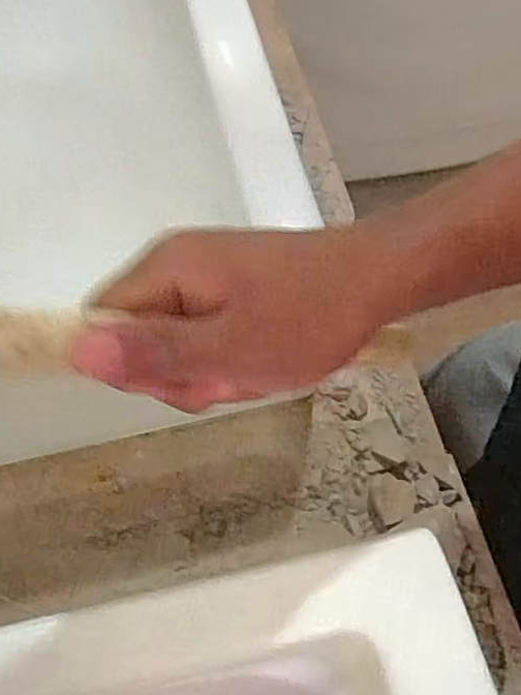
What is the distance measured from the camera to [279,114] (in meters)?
0.41

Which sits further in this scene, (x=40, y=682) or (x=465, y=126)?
(x=465, y=126)

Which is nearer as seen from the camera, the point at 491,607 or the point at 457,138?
the point at 491,607

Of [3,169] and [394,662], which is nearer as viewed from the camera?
[394,662]

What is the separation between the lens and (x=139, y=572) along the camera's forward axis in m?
0.42

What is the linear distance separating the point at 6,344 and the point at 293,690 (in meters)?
0.24

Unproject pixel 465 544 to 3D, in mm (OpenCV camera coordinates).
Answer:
(139, 135, 438)

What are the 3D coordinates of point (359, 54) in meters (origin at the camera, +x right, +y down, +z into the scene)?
(0.195, -0.585, 1.294)

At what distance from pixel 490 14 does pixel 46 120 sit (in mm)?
1086

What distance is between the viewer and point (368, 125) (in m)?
1.46

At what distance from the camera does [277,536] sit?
0.44 m

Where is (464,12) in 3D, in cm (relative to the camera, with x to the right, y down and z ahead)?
(39.3, -64.7, 126.7)

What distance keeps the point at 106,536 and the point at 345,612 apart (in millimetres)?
218

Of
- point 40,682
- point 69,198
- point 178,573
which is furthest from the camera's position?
point 69,198

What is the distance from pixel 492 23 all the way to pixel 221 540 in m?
1.26

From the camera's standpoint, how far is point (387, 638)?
277 mm

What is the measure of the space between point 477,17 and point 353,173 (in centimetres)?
39.9

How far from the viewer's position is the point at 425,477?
18.33 inches

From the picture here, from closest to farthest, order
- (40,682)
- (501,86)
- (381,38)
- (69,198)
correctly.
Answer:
(40,682) → (69,198) → (381,38) → (501,86)

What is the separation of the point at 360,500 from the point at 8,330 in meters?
0.34

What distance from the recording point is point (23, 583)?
1.386ft

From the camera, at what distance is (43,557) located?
0.43 metres

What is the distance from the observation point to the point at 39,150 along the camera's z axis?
0.52 metres
